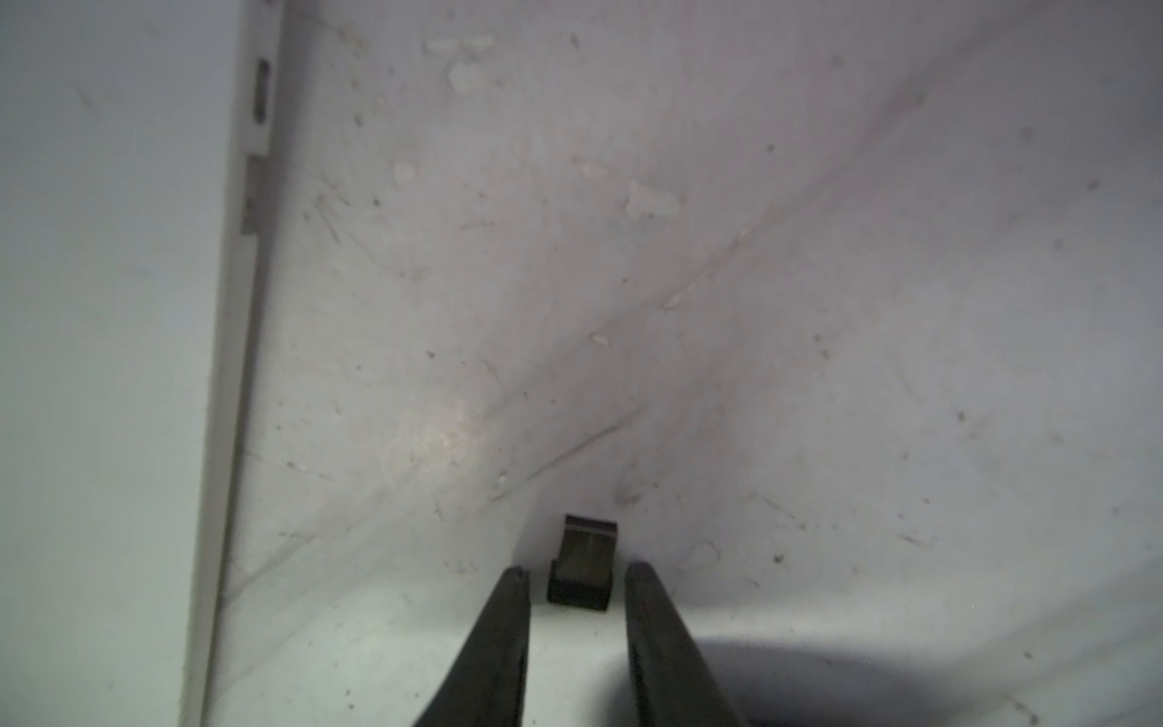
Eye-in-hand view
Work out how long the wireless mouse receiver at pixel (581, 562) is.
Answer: 2.1 cm
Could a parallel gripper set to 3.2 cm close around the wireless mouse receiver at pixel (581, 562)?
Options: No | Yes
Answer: Yes
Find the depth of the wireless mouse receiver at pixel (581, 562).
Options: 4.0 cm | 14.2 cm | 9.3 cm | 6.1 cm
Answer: 9.3 cm
